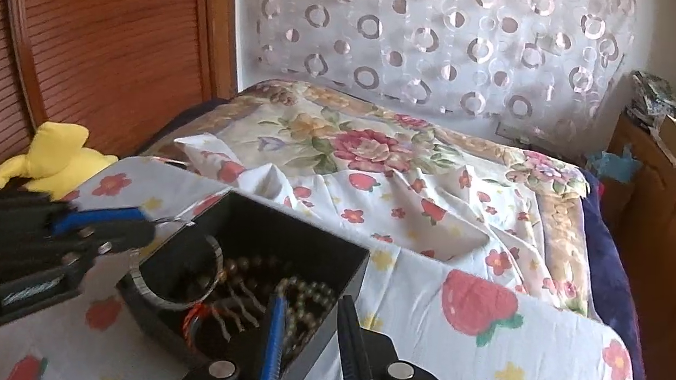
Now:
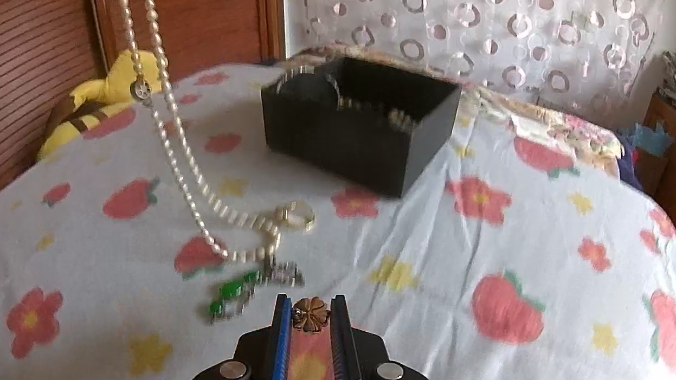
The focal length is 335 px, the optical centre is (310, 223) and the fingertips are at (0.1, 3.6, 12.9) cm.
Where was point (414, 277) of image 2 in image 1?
out of view
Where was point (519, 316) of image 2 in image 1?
out of view
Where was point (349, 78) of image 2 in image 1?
[233, 226]
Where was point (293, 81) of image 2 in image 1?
[163, 252]
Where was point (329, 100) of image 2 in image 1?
[211, 264]
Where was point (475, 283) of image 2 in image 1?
out of view
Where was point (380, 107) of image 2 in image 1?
[270, 263]
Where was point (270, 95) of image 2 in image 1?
[131, 292]
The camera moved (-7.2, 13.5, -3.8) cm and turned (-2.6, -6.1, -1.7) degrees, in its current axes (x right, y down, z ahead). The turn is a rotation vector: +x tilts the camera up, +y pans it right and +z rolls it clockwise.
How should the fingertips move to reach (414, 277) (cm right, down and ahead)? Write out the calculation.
Same point in image 1: out of view, so can't triangulate
Estimated depth ≈ 18.3 cm
Right of the camera ≈ 5.9 cm
Down from the camera ≈ 3.1 cm
From the fingertips = (right, down, depth) − fingertips = (5.9, 3.1, 18.3) − (0.1, 3.6, 12.9) = (5.8, -0.5, 5.4) cm
Between the fingers? no
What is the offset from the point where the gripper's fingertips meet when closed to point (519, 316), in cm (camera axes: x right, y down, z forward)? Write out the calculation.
Same point in image 1: out of view, so can't triangulate
Estimated depth ≈ 15.8 cm
Right of the camera ≈ 11.8 cm
Down from the camera ≈ 5.3 cm
From the fingertips = (right, down, depth) − fingertips = (11.8, 5.3, 15.8) − (0.1, 3.6, 12.9) = (11.7, 1.7, 2.9) cm
Between the fingers? no
